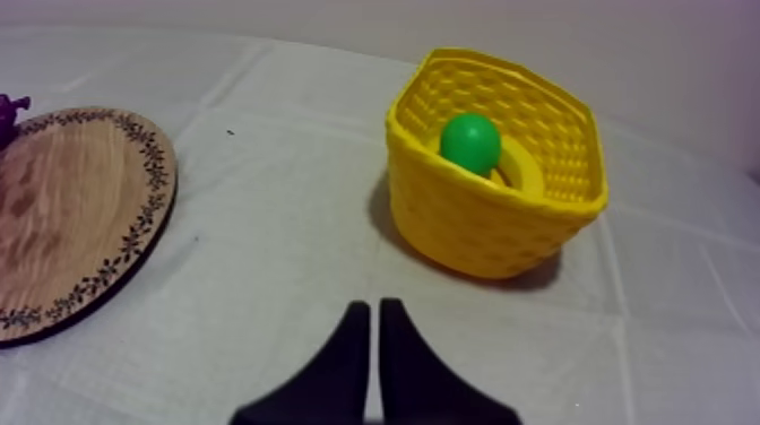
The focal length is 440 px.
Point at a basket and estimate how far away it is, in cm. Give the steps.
Pixel: (475, 232)
Edges: (388, 113), (586, 224)
Apparent size = sqrt((586 - 388)^2 + (224 - 113)^2) = 227 px
True size ≈ 16.2 cm
Depth = focal length * true size / apparent size = 440 * 16.2 / 227 = 31.4 cm
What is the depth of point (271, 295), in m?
0.303
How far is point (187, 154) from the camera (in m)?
0.394
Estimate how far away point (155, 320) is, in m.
0.268
